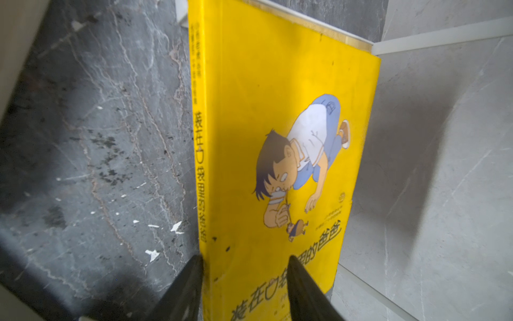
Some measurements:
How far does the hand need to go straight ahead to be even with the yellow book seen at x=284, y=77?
Roughly 3.6 centimeters.
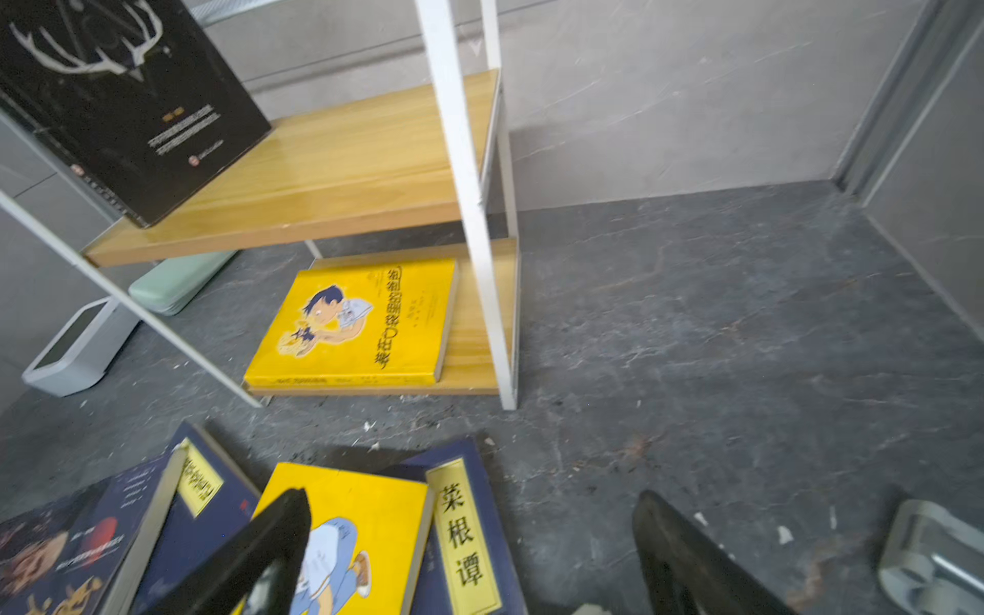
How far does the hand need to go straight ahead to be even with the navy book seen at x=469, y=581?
Roughly 6.4 centimeters.
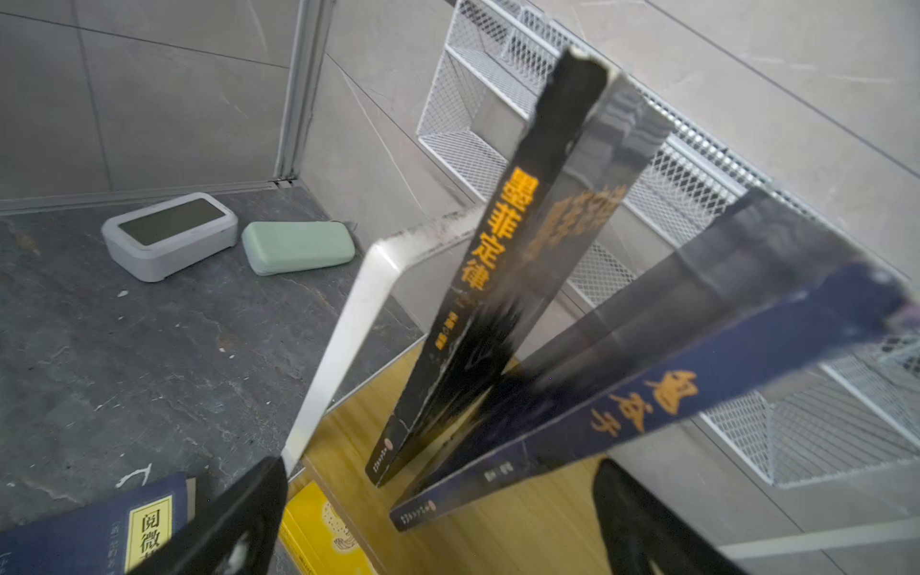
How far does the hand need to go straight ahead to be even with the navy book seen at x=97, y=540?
Roughly 8.4 centimeters.
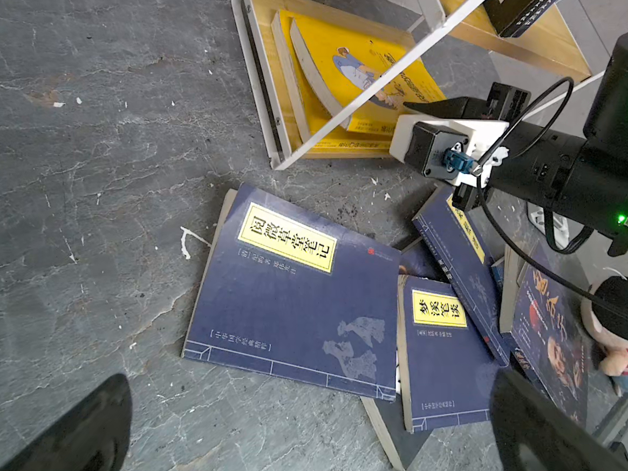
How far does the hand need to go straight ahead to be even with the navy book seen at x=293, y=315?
Roughly 16.6 centimeters.
